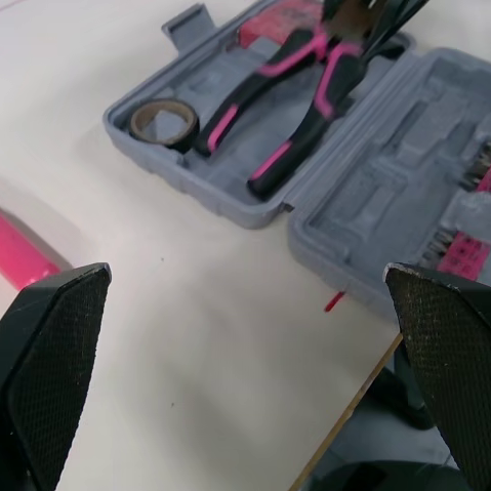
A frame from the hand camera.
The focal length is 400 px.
Question: For this image, determine the depth of the pliers. I need it in millimetres.
Answer: 235

Question: Determine the physical width of the tape roll. I need it in millimetres.
Answer: 43

Question: Estimate the camera's range to the grey tool case. I need it in millimetres.
Answer: 211

Question: For this image, determine the depth of the tape roll. I need it in millimetres.
Answer: 246

